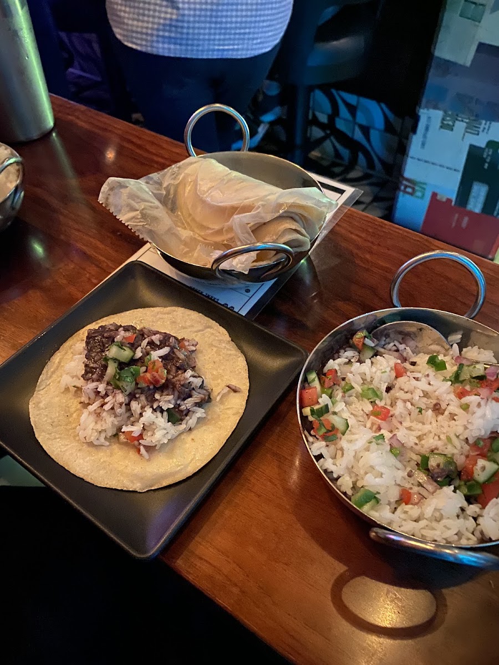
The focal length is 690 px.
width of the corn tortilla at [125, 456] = 14.3cm
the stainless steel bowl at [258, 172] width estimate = 14.3cm
